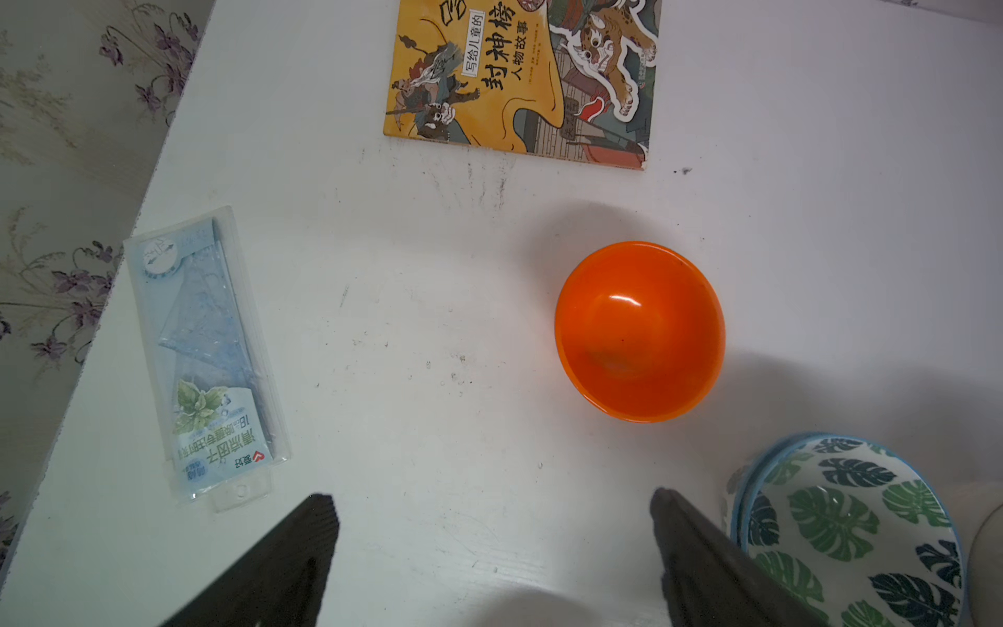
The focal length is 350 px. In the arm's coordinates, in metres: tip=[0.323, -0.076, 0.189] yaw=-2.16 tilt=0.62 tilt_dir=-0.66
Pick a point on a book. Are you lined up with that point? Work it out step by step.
Book: pixel (521, 77)
Spot straight below the gripper: (484, 414)
Gap right in the image ≈ 0.033 m
Gap up in the image ≈ 0.270 m
Image right, in the arm's axes = (cos(yaw), sin(yaw)) = (cos(-2.16), sin(-2.16)) = (-0.556, -0.831)
Image up, in the arm's axes = (-sin(yaw), cos(yaw)) = (0.831, -0.556)
Move = gap right · image right + gap up · image up = 0.033 · (-0.556, -0.831) + 0.270 · (0.831, -0.556) = (0.206, -0.178) m
New position = tip + move = (0.323, -0.076) + (0.206, -0.178) = (0.529, -0.254) m
Distance to move = √(0.206² + (-0.178)²) = 0.272 m
Lined up (within 0.02 m)? 0.272 ≥ 0.02, so no
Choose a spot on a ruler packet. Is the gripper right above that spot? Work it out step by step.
Ruler packet: pixel (207, 359)
Spot straight below the gripper: (484, 414)
Gap right in the image ≈ -0.218 m
Gap up in the image ≈ 0.042 m
Image right, in the arm's axes = (cos(yaw), sin(yaw)) = (cos(-2.16), sin(-2.16)) = (-0.556, -0.831)
Image up, in the arm's axes = (-sin(yaw), cos(yaw)) = (0.831, -0.556)
Move = gap right · image right + gap up · image up = -0.218 · (-0.556, -0.831) + 0.042 · (0.831, -0.556) = (0.156, 0.158) m
New position = tip + move = (0.323, -0.076) + (0.156, 0.158) = (0.479, 0.082) m
Distance to move = √(0.156² + 0.158²) = 0.222 m
Lined up (within 0.02 m)? 0.222 ≥ 0.02, so no
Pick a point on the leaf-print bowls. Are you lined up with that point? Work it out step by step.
Leaf-print bowls: pixel (847, 536)
Spot straight below the gripper: (484, 414)
Gap right in the image ≈ 0.245 m
Gap up in the image ≈ -0.075 m
Image right, in the arm's axes = (cos(yaw), sin(yaw)) = (cos(-2.16), sin(-2.16)) = (-0.556, -0.831)
Image up, in the arm's axes = (-sin(yaw), cos(yaw)) = (0.831, -0.556)
Move = gap right · image right + gap up · image up = 0.245 · (-0.556, -0.831) + (-0.075) · (0.831, -0.556) = (-0.199, -0.162) m
New position = tip + move = (0.323, -0.076) + (-0.199, -0.162) = (0.124, -0.238) m
Distance to move = √((-0.199)² + (-0.162)²) = 0.257 m
Lined up (within 0.02 m)? 0.257 ≥ 0.02, so no
